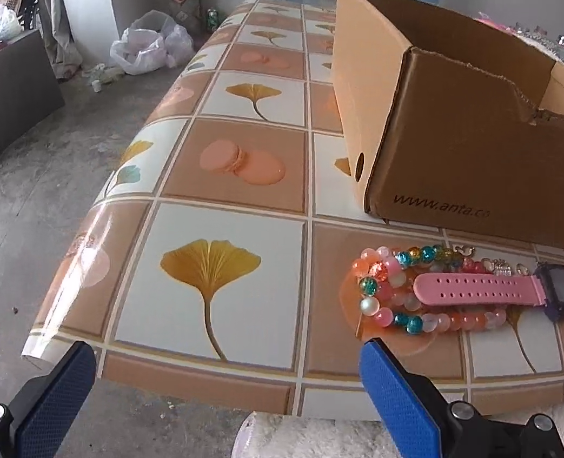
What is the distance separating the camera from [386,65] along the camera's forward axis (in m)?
0.15

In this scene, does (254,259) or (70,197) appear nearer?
(254,259)

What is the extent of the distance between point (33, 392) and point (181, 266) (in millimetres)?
108

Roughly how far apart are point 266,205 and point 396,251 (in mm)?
81

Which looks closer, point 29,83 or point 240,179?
point 240,179

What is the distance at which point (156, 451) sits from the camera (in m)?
0.47

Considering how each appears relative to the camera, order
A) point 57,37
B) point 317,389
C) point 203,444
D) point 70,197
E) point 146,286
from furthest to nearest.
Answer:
1. point 57,37
2. point 70,197
3. point 203,444
4. point 146,286
5. point 317,389

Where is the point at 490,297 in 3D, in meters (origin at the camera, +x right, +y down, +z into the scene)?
(0.123, 0.036, 0.164)

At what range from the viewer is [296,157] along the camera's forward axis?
0.23 meters

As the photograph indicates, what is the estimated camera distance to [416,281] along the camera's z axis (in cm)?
16.9

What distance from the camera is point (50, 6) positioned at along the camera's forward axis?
1.11m

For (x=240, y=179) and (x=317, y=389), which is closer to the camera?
(x=317, y=389)

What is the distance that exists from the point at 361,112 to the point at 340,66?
9.9cm

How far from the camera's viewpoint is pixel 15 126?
1.00 m

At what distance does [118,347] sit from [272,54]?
349mm

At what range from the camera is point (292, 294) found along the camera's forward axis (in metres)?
0.16

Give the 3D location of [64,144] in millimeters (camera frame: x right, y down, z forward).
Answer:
(-773, -326, 995)

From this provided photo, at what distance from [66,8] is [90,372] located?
6.154 feet

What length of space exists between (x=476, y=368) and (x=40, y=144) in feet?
4.54

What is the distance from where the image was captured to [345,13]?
9.57 inches

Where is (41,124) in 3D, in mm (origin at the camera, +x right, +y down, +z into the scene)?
(-986, -469, 1083)

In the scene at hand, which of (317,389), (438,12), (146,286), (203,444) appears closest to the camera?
(317,389)

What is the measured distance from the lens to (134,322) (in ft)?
0.47
